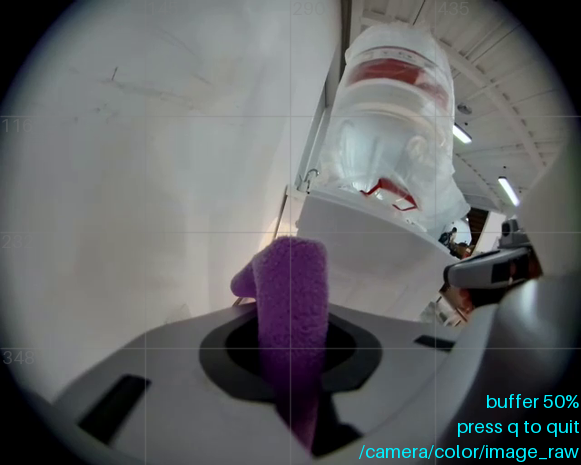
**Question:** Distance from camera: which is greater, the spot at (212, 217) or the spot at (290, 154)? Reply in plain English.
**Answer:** The spot at (290, 154), I'd say.

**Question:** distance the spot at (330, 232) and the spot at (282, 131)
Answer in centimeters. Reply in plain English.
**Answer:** roughly 64.9 cm

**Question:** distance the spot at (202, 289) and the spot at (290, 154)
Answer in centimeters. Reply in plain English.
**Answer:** 87.8 cm or so.

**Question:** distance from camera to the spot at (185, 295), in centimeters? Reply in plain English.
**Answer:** It's roughly 33.3 cm from the lens.

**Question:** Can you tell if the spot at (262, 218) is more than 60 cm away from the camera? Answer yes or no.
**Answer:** yes

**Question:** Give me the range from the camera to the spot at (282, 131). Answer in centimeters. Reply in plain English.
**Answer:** Roughly 57.6 cm from the viewpoint.

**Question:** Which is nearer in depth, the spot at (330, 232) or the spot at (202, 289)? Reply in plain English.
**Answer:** The spot at (330, 232), I think.

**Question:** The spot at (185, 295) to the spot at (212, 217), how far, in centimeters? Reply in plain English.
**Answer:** Around 25.4 cm, point to point.

